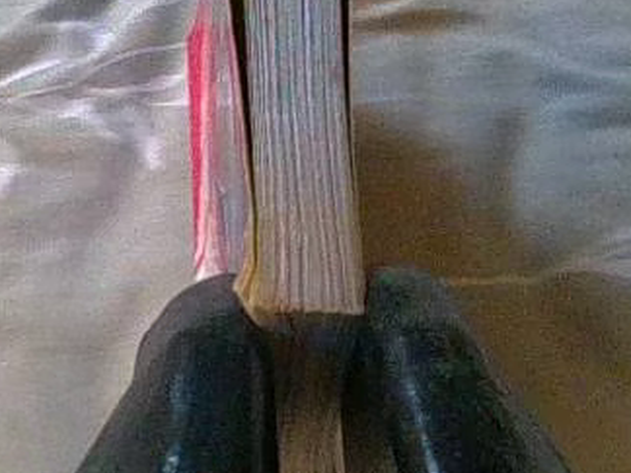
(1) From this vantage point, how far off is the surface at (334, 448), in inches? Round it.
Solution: 4 inches
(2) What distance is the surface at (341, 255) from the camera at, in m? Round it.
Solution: 0.08 metres
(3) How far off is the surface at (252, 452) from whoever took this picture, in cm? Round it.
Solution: 6 centimetres
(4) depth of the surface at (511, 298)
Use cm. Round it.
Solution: 21 centimetres
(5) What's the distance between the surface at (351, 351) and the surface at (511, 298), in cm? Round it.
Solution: 13 centimetres
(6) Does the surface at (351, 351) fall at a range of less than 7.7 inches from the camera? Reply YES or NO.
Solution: YES
